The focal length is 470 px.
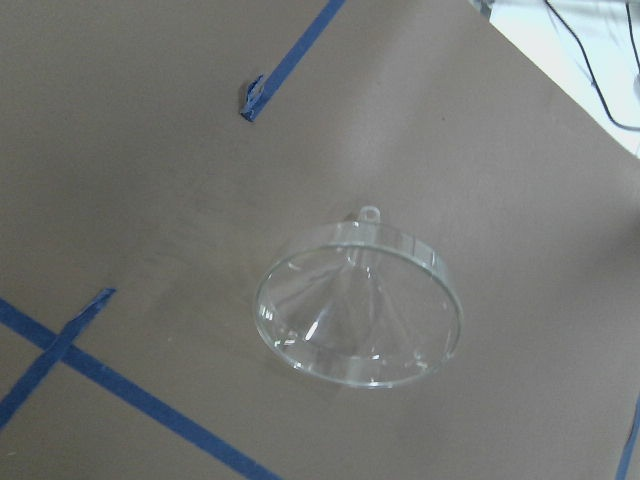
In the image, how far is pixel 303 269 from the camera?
0.302 meters

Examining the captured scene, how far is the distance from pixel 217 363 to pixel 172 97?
0.550ft

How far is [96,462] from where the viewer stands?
24.1 centimetres

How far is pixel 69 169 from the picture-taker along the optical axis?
0.264 meters

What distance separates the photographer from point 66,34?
10.99 inches

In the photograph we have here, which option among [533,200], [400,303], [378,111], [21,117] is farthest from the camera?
[533,200]

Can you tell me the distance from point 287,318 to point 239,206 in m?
0.077

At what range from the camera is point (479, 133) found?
379mm

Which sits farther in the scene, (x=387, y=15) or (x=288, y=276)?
(x=387, y=15)

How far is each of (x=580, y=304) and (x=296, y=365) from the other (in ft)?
0.816

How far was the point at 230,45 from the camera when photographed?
0.316 metres

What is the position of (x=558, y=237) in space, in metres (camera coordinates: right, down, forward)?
(0.198, -0.004, 0.388)

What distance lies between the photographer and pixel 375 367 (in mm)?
306

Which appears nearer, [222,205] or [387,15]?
[222,205]

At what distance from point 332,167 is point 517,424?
0.751 feet

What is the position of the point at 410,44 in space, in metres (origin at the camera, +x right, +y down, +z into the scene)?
(0.072, -0.159, 0.372)

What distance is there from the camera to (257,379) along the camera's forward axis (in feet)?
0.912

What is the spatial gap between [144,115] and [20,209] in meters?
0.088

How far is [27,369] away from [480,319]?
0.948ft

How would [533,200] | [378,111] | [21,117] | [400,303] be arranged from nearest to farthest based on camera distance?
[21,117] < [400,303] < [378,111] < [533,200]

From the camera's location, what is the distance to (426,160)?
355 millimetres

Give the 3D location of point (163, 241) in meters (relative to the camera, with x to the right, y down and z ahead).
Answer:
(-0.093, -0.001, 0.275)
